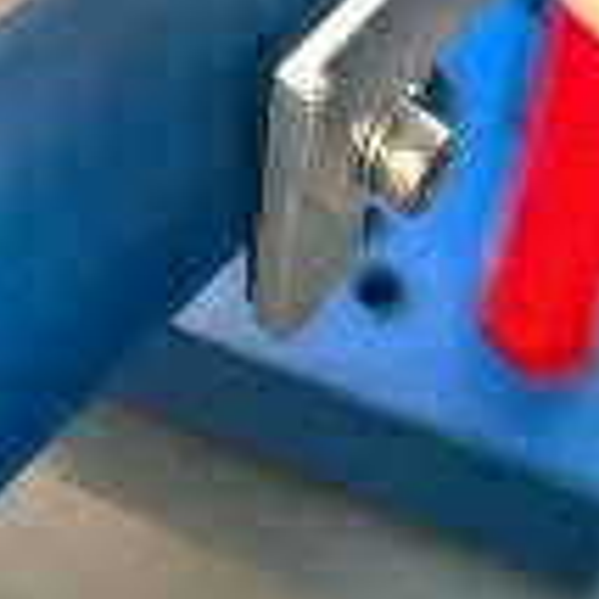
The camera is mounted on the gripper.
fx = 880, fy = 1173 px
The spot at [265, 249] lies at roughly 123 millimetres from the camera.
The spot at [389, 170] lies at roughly 110 millimetres from the camera.
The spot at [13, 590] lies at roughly 308 millimetres from the camera.
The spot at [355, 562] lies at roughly 326 millimetres from the camera.
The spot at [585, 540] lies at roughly 307 millimetres from the camera.
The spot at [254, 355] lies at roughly 307 millimetres from the camera.
